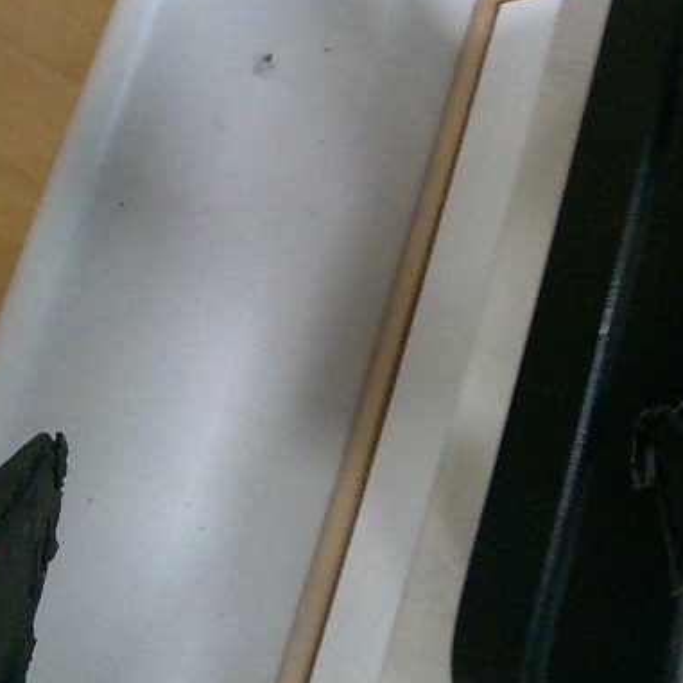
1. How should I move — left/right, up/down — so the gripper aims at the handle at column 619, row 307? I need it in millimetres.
right: 44 millimetres, up: 13 millimetres
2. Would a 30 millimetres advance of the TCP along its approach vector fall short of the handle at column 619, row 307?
no
